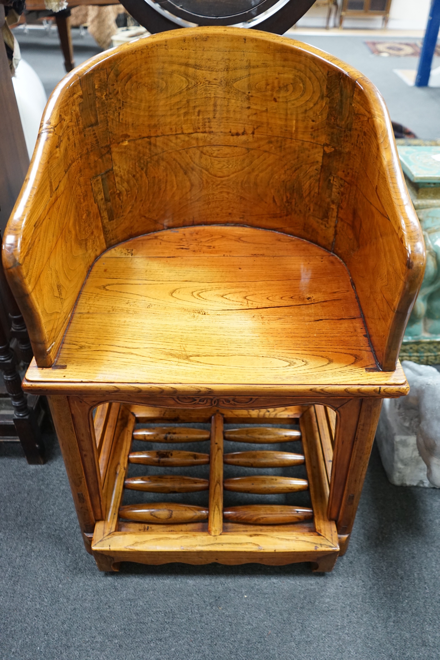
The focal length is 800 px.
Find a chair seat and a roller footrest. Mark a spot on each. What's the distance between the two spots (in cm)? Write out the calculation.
Chair seat: pixel (217, 315), depth: about 143.1 cm
Roller footrest: pixel (216, 517), depth: about 156.3 cm
Gap across the image: about 39.4 cm
Depth gap = 156.3 - 143.1 = 13.2 cm
Straight-line distance = sqrt(gap across the image^2 + depth gap^2) = sqrt(39.4^2 + 13.2^2) = 41.6 cm
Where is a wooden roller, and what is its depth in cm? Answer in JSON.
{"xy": [163, 513], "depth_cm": 157.0}
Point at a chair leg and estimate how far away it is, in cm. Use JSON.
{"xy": [74, 464], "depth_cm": 144.1}
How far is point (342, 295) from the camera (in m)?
1.473
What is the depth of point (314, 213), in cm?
160.6
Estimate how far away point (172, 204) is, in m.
1.654
